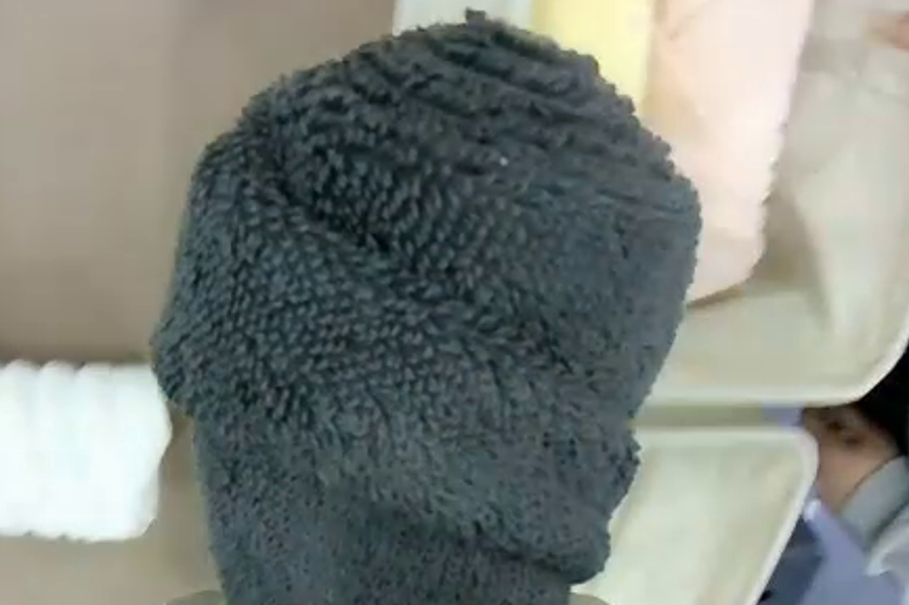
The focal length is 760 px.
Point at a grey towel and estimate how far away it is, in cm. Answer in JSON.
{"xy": [437, 255], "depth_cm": 8.0}
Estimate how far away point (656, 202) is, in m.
0.082
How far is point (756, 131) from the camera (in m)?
0.299
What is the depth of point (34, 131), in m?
0.309
